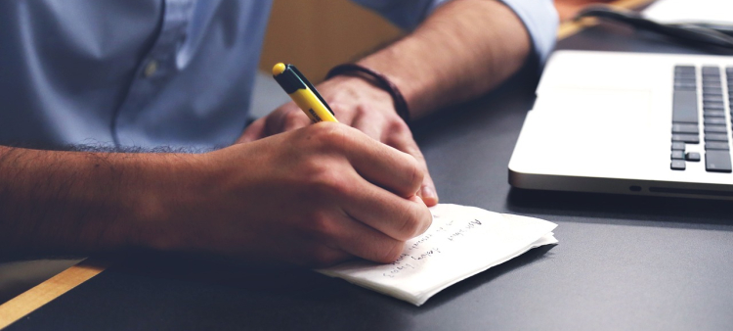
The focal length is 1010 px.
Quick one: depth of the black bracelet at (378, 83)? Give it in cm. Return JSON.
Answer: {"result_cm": 65.7}
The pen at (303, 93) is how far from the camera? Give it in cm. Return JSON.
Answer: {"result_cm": 48.9}
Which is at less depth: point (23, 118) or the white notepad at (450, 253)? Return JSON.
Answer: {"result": "white notepad at (450, 253)"}
